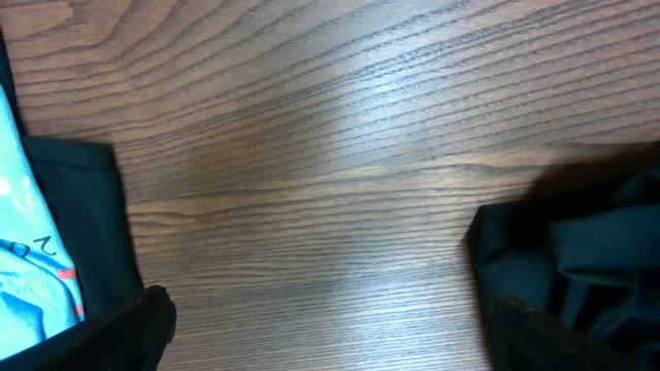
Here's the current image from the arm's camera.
(1) What's the distance from the claw tips to the light blue garment at (39, 290)?
Solution: The fingertips are 8.6 in from the light blue garment at (39, 290).
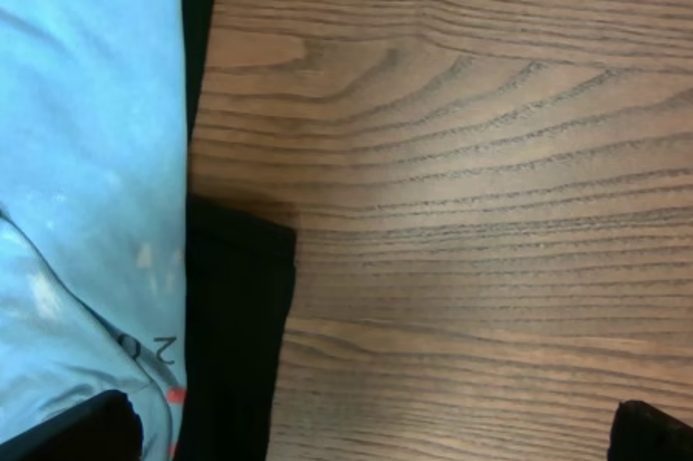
(2) What's the distance from the claw tips to the black garment at (240, 248)?
Solution: The fingertips are 5.5 in from the black garment at (240, 248).
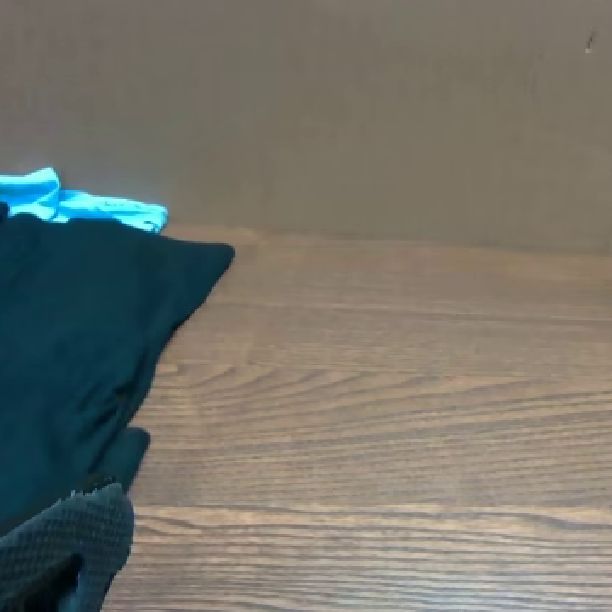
(3) What's the distance from the claw tips to the black garment at (16, 313)?
Solution: The fingertips are 15.6 in from the black garment at (16, 313).
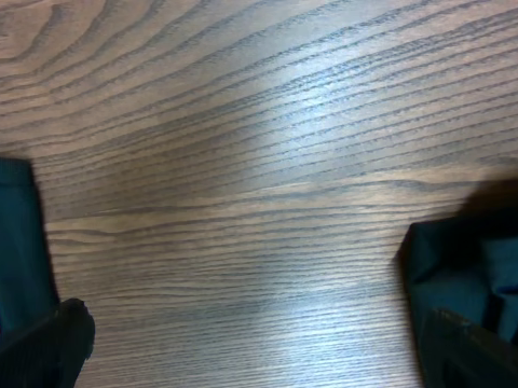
(4) What's the distance from the claw tips to the black garment at (504, 267)?
Solution: The fingertips are 7.5 in from the black garment at (504, 267).
